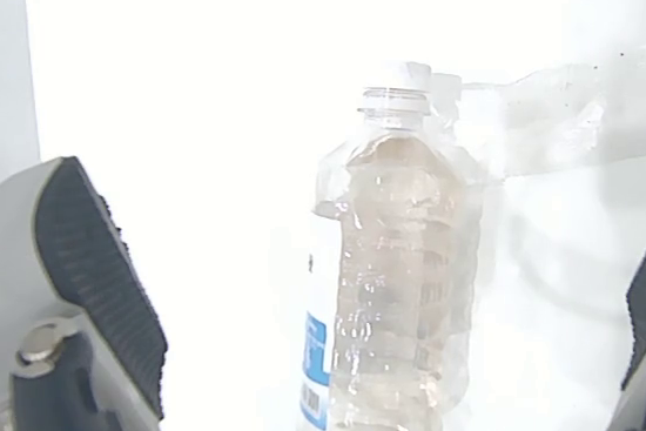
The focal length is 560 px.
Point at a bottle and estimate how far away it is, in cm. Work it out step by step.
Pixel: (388, 192)
Endpoints: (309, 269), (448, 281)
Span in pixels = sqrt((448 - 309)^2 + (281 - 269)^2) = 140 px
Actual span: about 6.4 cm
Distance from the camera = focal length * actual span / span in pixels = 560 * 6.4 / 140 = 25.6 cm
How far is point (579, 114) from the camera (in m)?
0.250
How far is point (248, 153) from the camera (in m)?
0.304
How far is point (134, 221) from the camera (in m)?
0.331
